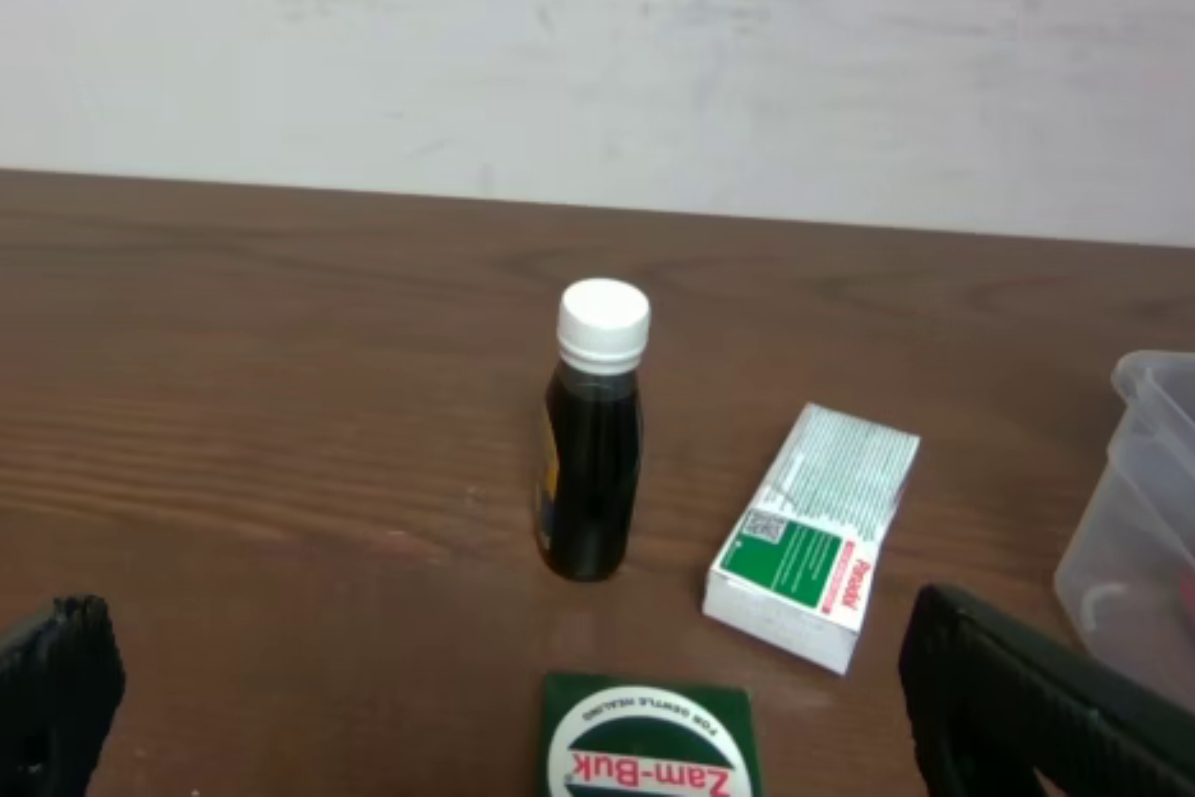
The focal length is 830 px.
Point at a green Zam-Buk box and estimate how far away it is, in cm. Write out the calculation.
Position in the image: (642, 736)
Opposite edges: (542, 735), (751, 735)
Size in the image = 751 - 542 = 209 px
Physical size ≈ 6.1 cm
Distance = focal length * physical size / size in the image = 830 * 6.1 / 209 = 24.2 cm
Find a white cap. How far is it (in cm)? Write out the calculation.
Position in the image: (601, 307)
Opposite edges: (597, 374), (609, 280)
Size in the image = sqrt((609 - 597)^2 + (374 - 280)^2) = 95 px
Physical size ≈ 3.2 cm
Distance = focal length * physical size / size in the image = 830 * 3.2 / 95 = 28.0 cm
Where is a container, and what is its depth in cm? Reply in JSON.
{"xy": [1180, 578], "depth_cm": 24.9}
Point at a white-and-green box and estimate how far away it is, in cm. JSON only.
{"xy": [795, 568], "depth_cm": 28.7}
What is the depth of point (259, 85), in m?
0.59
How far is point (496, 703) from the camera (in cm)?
27.1
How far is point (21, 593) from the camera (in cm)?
30.2
